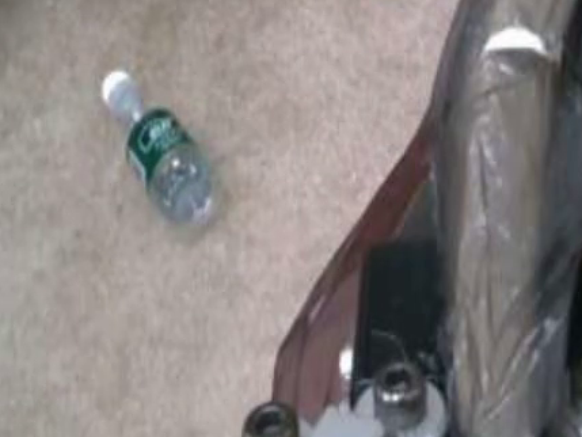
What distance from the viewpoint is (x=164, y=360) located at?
579 mm

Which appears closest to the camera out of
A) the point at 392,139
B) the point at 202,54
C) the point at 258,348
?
the point at 258,348

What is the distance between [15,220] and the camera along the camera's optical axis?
0.675 meters

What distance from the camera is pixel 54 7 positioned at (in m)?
0.825

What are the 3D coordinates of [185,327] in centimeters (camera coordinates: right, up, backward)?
(-8.6, -7.0, -59.0)

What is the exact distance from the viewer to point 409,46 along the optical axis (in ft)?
2.335

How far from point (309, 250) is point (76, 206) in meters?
0.229

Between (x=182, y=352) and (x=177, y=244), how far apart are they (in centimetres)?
8.5

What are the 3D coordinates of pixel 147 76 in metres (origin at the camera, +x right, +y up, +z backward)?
(-0.150, 0.114, -0.747)

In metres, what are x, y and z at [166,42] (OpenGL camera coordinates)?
(-0.134, 0.146, -0.768)

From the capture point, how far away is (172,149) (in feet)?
2.021

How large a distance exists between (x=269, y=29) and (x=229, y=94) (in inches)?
3.23

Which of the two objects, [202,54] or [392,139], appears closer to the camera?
[392,139]

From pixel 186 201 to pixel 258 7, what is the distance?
24.2cm

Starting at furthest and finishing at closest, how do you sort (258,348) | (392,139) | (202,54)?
(202,54), (392,139), (258,348)

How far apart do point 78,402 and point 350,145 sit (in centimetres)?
29.4

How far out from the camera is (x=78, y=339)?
60.2 centimetres

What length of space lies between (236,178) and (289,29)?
166 millimetres

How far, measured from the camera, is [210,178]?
637 millimetres

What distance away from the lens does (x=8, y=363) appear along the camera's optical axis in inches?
23.78

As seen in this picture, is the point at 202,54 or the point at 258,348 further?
the point at 202,54

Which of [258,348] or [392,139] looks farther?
[392,139]

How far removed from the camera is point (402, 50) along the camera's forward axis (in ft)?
2.333
